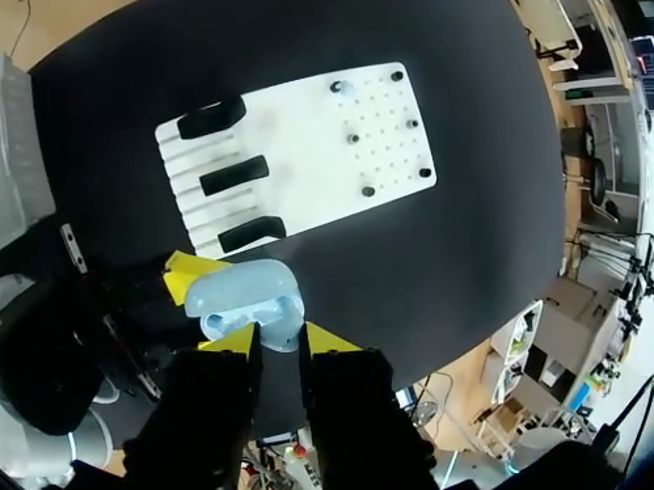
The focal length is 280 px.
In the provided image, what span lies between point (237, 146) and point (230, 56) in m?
0.10

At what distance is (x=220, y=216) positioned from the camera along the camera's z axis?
27.0cm

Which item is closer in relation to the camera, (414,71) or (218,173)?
(218,173)

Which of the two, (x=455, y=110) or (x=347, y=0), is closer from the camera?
(x=347, y=0)

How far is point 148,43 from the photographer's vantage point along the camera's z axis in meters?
0.20

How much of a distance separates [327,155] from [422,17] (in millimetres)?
259

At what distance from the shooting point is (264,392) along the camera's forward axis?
35.2 centimetres

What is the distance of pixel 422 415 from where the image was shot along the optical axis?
60.58 inches

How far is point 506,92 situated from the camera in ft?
1.09

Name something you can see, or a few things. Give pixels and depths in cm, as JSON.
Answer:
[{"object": "case", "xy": [245, 291], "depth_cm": 11.0}]

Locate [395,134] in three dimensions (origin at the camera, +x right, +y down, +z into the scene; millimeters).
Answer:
(81, -126, 296)

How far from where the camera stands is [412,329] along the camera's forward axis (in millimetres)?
384

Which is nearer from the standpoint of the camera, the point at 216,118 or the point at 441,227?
the point at 216,118

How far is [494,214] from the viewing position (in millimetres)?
377

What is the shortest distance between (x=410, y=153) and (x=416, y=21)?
0.20 metres

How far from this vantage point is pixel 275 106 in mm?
255

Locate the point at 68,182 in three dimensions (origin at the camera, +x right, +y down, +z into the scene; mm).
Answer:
(-300, -68, 213)

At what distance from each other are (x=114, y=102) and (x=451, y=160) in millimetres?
421
